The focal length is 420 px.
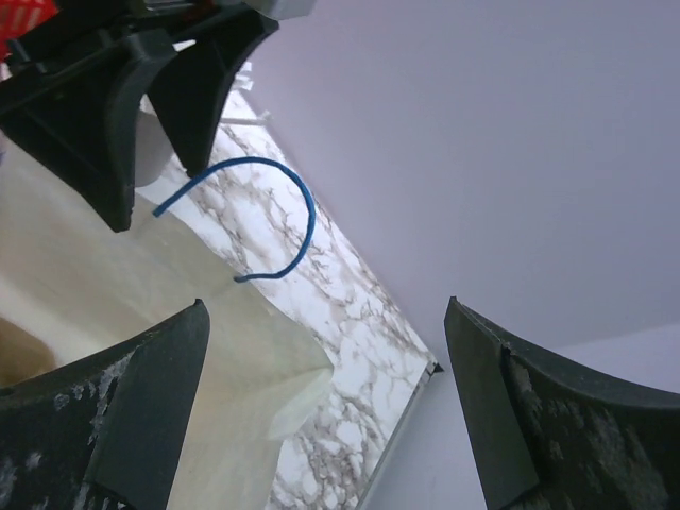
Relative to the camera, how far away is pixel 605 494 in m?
0.063

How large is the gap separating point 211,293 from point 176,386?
224 millimetres

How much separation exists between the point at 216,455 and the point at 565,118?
1.811 ft

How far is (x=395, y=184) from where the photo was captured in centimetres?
71.2

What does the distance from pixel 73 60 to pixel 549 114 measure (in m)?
0.536

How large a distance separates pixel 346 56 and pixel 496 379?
2.080ft

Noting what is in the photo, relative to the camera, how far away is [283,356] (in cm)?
36.1

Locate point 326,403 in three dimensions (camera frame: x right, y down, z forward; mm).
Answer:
(-26, 230, 656)

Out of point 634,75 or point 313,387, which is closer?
point 313,387

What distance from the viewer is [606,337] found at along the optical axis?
0.658 m

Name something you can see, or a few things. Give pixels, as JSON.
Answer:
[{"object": "blue handle", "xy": [311, 218]}]

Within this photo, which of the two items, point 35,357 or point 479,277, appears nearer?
point 35,357

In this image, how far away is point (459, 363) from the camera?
0.131 meters

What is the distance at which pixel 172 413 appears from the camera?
0.382ft

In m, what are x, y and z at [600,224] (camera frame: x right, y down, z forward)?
(0.358, -0.045, 0.574)

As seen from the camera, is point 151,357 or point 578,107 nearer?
point 151,357

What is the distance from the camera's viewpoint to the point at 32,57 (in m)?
0.188

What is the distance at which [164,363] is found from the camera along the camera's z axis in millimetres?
111
